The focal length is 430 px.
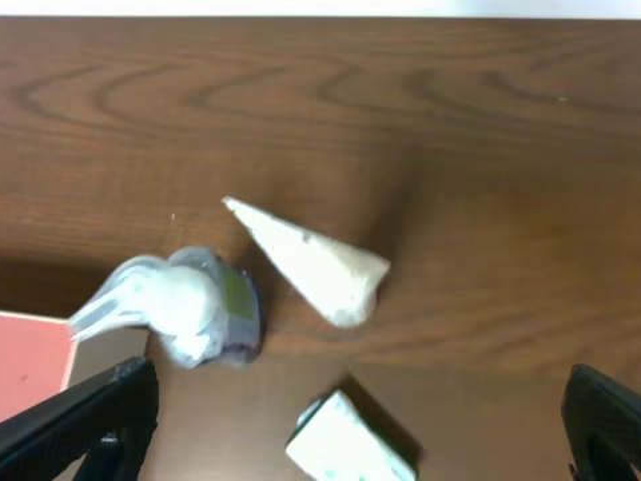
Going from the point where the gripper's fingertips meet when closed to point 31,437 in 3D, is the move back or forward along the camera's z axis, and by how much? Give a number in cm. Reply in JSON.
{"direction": "back", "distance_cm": 3.0}

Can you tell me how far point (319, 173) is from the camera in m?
0.413

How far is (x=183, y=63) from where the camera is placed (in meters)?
0.471

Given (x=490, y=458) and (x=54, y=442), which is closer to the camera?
(x=54, y=442)

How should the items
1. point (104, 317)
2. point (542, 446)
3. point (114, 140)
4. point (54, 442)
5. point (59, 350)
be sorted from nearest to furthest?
point (54, 442)
point (104, 317)
point (542, 446)
point (59, 350)
point (114, 140)

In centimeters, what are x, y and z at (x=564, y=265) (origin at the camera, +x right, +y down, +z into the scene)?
(20.9, 2.1, 35.5)

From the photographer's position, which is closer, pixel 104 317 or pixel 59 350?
pixel 104 317

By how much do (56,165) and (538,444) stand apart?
1.689 ft

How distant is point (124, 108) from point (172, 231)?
0.496ft

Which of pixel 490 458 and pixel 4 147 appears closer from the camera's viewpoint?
pixel 490 458

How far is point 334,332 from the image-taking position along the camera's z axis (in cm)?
37.2

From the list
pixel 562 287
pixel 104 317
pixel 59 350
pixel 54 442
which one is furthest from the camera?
pixel 59 350

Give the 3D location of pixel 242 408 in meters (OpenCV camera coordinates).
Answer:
(-0.064, 0.140, 0.368)

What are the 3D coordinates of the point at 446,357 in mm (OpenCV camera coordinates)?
(105, 97, 351)

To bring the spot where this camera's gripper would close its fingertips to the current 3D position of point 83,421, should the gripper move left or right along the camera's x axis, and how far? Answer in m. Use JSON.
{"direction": "left", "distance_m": 0.047}

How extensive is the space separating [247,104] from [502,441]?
1.260 ft

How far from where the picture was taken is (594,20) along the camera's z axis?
0.410 m

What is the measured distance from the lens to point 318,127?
16.78 inches

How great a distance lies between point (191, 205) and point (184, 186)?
0.070 ft

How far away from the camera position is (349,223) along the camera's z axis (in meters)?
0.395

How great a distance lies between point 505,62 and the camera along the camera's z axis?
0.414 metres

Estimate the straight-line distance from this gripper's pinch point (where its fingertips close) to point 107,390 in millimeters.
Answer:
48

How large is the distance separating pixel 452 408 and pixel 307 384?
119 millimetres

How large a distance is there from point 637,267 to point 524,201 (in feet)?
0.355

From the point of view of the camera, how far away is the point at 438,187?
15.39 inches

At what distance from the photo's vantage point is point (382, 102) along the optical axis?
0.423m

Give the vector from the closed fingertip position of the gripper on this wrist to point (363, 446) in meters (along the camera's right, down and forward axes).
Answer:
(0.025, 0.119, 0.225)
